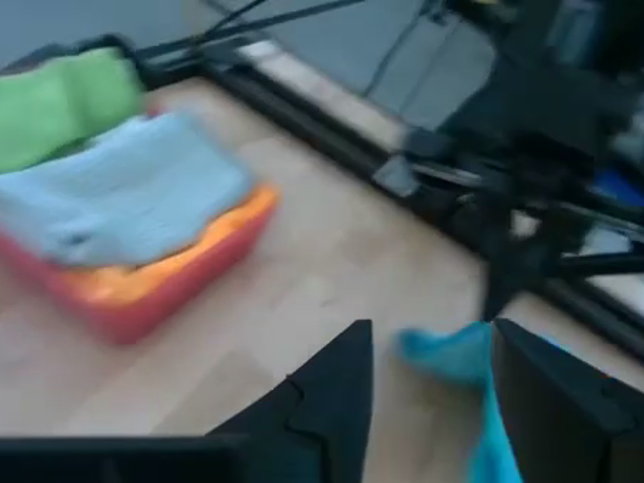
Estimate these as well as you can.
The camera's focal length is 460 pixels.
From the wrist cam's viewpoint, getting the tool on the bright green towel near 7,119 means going up.
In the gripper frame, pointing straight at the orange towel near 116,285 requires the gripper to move down.
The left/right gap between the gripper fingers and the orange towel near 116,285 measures 0.19 meters to the left.
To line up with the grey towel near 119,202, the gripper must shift left.
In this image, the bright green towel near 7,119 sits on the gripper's left.
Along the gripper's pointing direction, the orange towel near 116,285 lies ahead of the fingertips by 0.18 meters.
